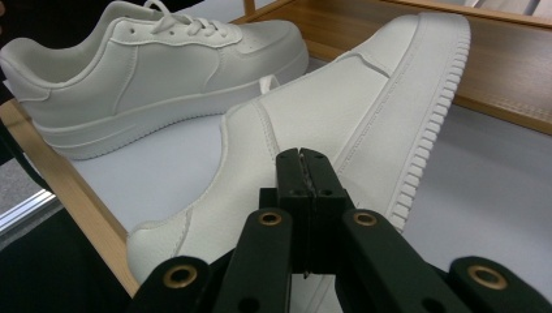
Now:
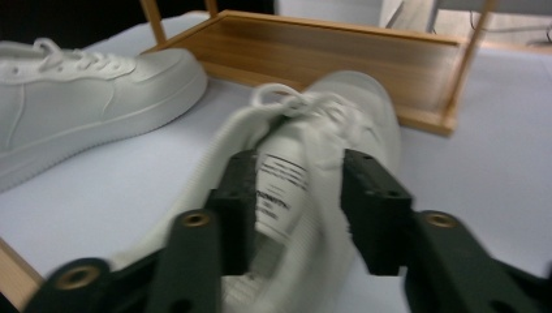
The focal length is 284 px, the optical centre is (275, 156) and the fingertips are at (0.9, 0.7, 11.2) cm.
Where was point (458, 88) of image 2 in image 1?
out of view
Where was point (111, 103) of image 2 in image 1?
[215, 75]
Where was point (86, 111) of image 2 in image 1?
[190, 81]
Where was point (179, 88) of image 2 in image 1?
[282, 64]
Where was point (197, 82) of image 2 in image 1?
[300, 60]
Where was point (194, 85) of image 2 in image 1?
[297, 63]
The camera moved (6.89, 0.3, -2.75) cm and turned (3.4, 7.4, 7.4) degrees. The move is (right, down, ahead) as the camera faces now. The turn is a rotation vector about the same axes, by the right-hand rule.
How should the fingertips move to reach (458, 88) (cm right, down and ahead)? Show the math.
Match in image 1: out of view, so can't triangulate
Estimated depth ≈ 27.5 cm
Right of the camera ≈ 18.0 cm
Down from the camera ≈ -6.6 cm
From the fingertips = (right, down, depth) - fingertips = (18.0, -6.6, 27.5) - (0.9, 0.7, 11.2) = (17.1, -7.3, 16.3) cm
Between the fingers? no
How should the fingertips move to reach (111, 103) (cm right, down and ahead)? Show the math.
Match in image 1: (215, 75)
Lens distortion: small
Corrected for the turn = (215, 75) rotated by (-3.4, -7.4, -7.4) degrees = (167, 101)
Disparity in x = 167 - 111 = 56 px
Pixels from centre = 167 - 275 = -108 px
Depth = (focal length * move right - pixels from centre * move ahead) / disparity = (284 * 6.89 - (-108) * (-2.75)) / 56 = (1956.76 - 297) / 56 = 1659.76 / 56 = 29.6 cm
Right of the camera ≈ -17.3 cm
Down from the camera ≈ -5.5 cm
From the fingertips = (right, down, depth) - fingertips = (-17.3, -5.5, 29.6) - (0.9, 0.7, 11.2) = (-18.2, -6.2, 18.4) cm
Between the fingers? no
